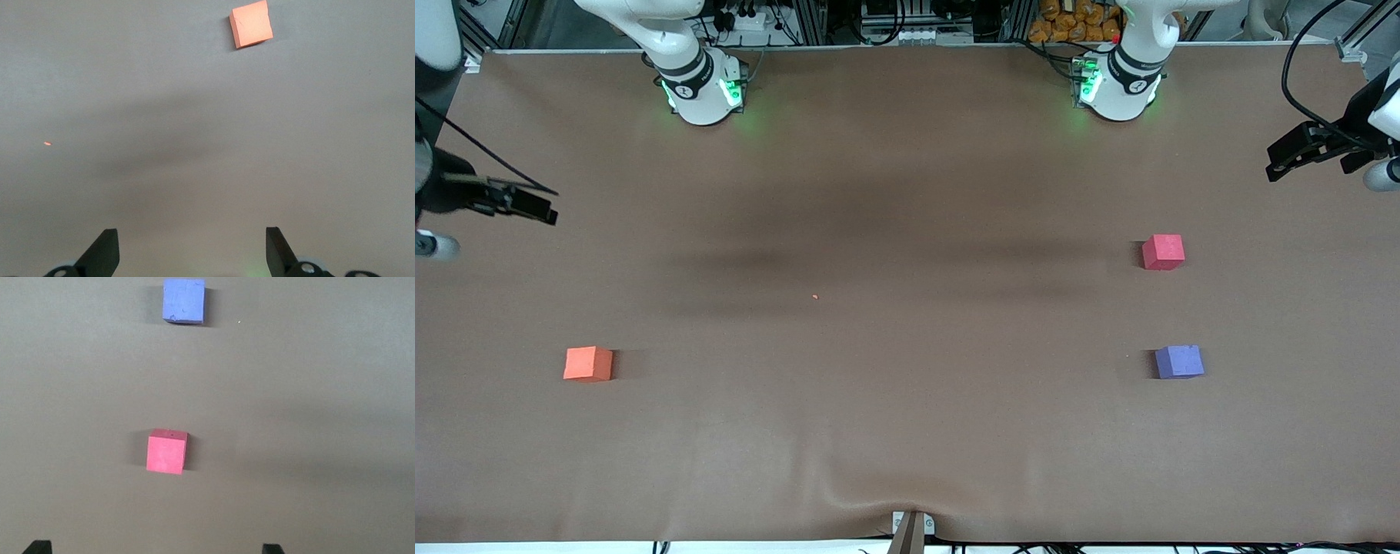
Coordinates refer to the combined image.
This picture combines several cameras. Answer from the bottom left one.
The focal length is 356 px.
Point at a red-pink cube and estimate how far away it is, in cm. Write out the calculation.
Location: (168, 451)
Edge pixels: (163, 473), (169, 429)
Span in the image = √((169 − 163)² + (473 − 429)²) = 44 px
True span ≈ 7.6 cm
Depth = focal length × true span / span in the image = 356 × 7.6 / 44 = 61.5 cm
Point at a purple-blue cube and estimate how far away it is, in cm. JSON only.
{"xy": [184, 301], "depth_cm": 53.0}
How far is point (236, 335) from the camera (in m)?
0.589
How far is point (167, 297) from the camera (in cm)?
53.2
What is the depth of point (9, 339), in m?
0.617
